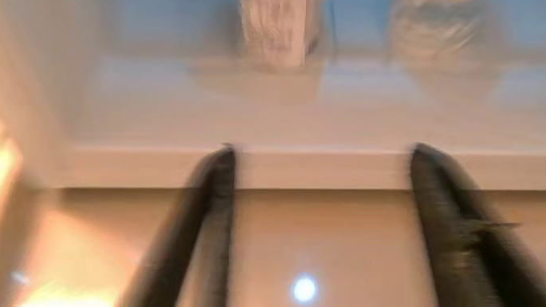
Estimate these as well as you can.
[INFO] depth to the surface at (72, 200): 12.7 inches
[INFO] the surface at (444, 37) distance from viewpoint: 11.9 inches
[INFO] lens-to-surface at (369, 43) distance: 12.7 inches
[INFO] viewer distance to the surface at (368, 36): 12.8 inches
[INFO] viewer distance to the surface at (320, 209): 12.5 inches
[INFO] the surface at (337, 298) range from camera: 11.2 inches
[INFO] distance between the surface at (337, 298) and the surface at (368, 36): 6.2 inches
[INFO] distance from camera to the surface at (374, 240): 12.0 inches
